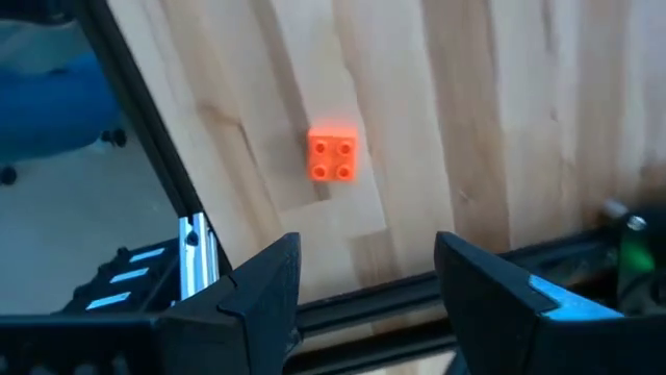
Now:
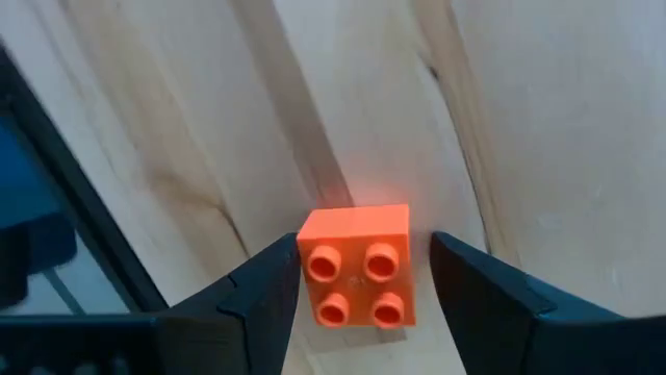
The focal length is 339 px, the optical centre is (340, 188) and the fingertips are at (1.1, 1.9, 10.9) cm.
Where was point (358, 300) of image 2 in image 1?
[332, 164]
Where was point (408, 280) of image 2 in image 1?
[353, 156]
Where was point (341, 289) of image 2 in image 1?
[326, 158]
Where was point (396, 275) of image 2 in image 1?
[350, 153]
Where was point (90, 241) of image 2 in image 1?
[150, 145]
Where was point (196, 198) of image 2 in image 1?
[225, 120]
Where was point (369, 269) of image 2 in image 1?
[340, 150]
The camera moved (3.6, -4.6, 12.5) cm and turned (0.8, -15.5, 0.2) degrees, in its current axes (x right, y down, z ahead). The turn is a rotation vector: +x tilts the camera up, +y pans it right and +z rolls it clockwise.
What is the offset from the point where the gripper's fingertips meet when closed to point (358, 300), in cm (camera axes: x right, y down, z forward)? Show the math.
Same point in image 1: (332, 164)
Lens distortion: small
With the camera's turn undone = (332, 164) rotated by (-0.8, 15.5, -0.2) degrees = (425, 168)
Disparity in y = 168 − 300 = -132 px
Pixels from centre = 168 − 188 = -20 px
Depth = (focal length × move down − pixels from centre × move ahead) / disparity = (339 × (-4.6) − (-20) × 12.5) / (-132) = (-1559.4 − (-250)) / (-132) = -1309.4 / (-132) = 9.9 cm
Right of the camera = (x − centre x) × depth / focal length = (358 − 340) × 9.9 / 339 = 0.5 cm
Down from the camera = (y − centre y) × depth / focal length = (300 − 188) × 9.9 / 339 = 3.3 cm
Offset = (right, down, depth) − fingertips = (0.5, 3.3, 9.9) − (1.1, 1.9, 10.9) = (-0.6, 1.4, -1.0) cm
Would closing now pinch that exact spot? yes
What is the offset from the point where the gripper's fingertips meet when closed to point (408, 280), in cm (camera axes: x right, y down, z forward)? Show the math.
Same point in image 1: (353, 156)
Lens distortion: small
With the camera's turn undone = (353, 156) rotated by (-0.8, 15.5, -0.2) degrees = (448, 159)
Disparity in y = 159 − 280 = -121 px
Pixels from centre = 159 − 188 = -29 px
Depth = (focal length × move down − pixels from centre × move ahead) / disparity = (339 × (-4.6) − (-29) × 12.5) / (-121) = (-1559.4 − (-362.5)) / (-121) = -1196.9 / (-121) = 9.9 cm
Right of the camera = (x − centre x) × depth / focal length = (408 − 340) × 9.9 / 339 = 2.0 cm
Down from the camera = (y − centre y) × depth / focal length = (280 − 188) × 9.9 / 339 = 2.7 cm
Offset = (right, down, depth) − fingertips = (2.0, 2.7, 9.9) − (1.1, 1.9, 10.9) = (0.9, 0.8, -1.0) cm
Would closing now pinch that exact spot? yes
